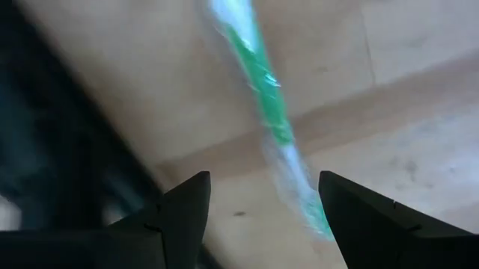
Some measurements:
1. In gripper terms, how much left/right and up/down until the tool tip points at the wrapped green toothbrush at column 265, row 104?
Lining the jaws up with the wrapped green toothbrush at column 265, row 104 requires a translation of 0.2 centimeters right and 2.9 centimeters up.
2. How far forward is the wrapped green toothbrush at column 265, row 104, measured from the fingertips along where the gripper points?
Measured along the approach axis, the fingertips are short of the wrapped green toothbrush at column 265, row 104 by 2.2 centimeters.
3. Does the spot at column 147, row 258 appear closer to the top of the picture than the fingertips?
No.
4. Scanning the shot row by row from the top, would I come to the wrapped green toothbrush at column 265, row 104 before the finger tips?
Yes.
